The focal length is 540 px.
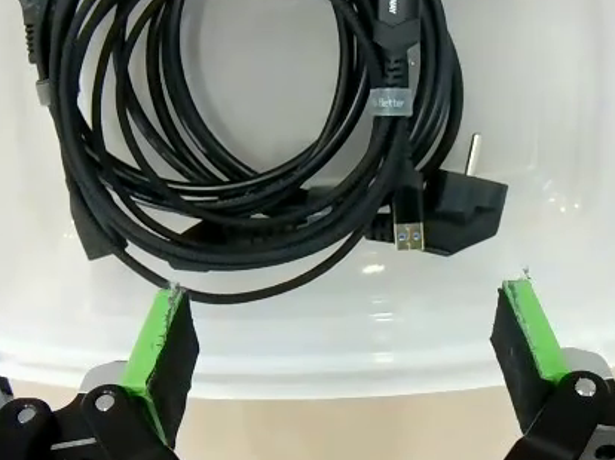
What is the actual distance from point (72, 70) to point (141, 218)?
7.2cm

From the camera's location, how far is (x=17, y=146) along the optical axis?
10.04 inches

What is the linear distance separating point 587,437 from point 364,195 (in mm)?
142

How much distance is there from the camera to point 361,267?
24.6 cm

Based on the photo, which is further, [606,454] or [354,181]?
[354,181]

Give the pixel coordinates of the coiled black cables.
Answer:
[235,95]

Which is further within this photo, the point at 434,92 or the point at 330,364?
the point at 434,92

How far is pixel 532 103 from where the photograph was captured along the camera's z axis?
0.24 meters

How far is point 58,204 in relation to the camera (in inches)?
10.96

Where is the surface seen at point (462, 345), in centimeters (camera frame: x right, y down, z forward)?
(5.6, 4.2, 18.7)

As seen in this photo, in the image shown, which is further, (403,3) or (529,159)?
(529,159)

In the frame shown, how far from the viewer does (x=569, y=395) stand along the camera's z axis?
9.4cm

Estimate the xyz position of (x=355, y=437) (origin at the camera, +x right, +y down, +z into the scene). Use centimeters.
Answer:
(3.0, 13.4, 33.1)

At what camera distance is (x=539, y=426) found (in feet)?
0.29

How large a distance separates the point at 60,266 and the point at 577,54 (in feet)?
0.93

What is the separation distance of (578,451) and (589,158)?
0.20 metres

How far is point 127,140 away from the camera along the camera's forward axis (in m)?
0.24

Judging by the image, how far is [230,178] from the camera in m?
0.24
